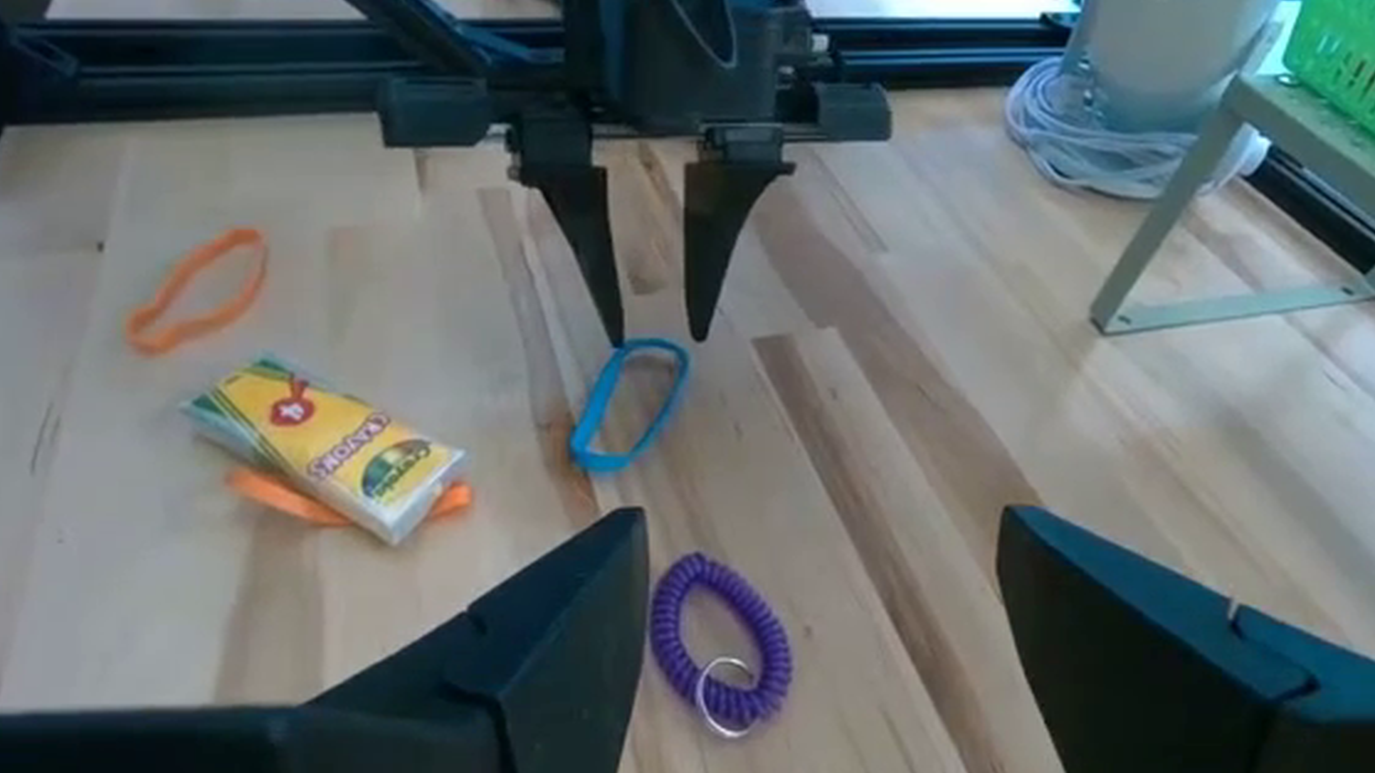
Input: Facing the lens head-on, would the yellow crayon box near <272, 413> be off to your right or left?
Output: right
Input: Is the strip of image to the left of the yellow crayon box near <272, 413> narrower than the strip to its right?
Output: yes
